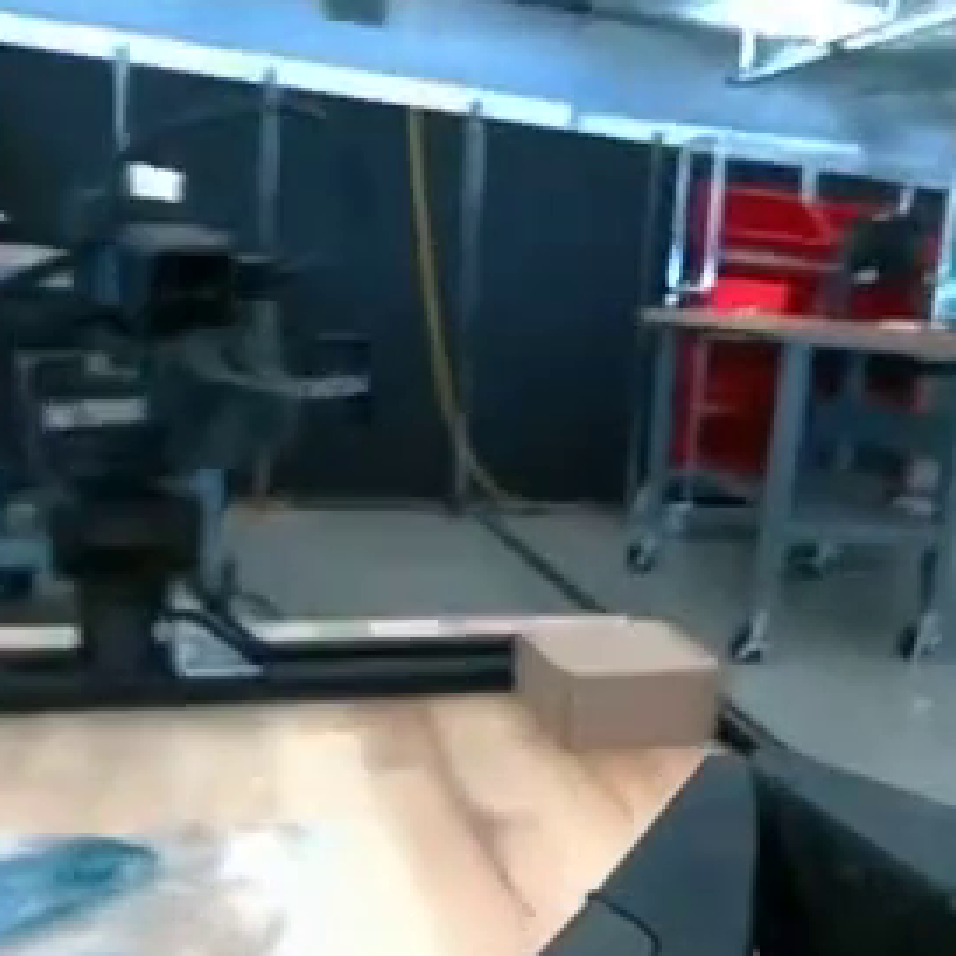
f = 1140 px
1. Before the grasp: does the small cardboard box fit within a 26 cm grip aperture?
yes
